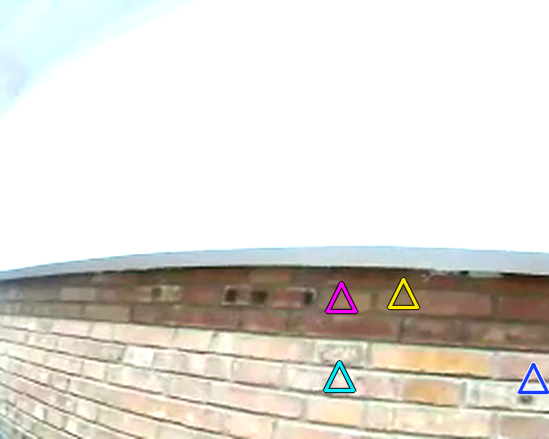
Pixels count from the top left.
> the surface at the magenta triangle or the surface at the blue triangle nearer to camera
The surface at the blue triangle
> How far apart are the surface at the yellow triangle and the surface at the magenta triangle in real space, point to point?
130 mm
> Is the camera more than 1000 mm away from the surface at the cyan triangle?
No
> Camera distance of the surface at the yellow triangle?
603 mm
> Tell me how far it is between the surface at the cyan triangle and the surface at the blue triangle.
378 mm
